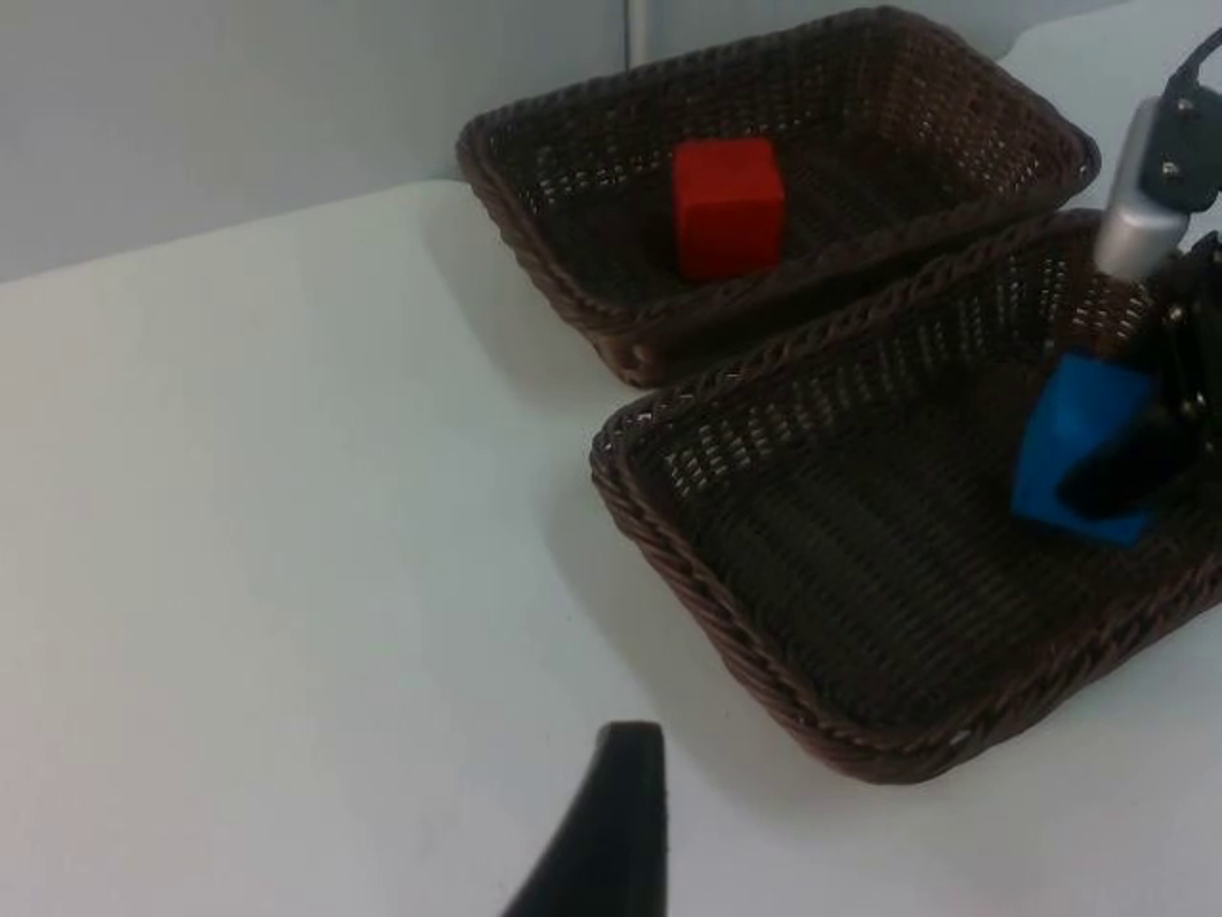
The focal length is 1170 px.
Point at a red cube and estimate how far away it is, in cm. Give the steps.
Pixel: (728, 180)
Edges: (676, 210), (781, 210)
Apparent span = 781 - 676 = 105 px
Physical span ~ 5.1 cm
Depth = focal length * physical span / apparent span = 1170 * 5.1 / 105 = 56.8 cm
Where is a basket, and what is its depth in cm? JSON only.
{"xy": [812, 491], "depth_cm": 51.7}
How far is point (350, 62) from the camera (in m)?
0.632
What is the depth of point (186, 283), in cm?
64.5
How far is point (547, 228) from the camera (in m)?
0.642
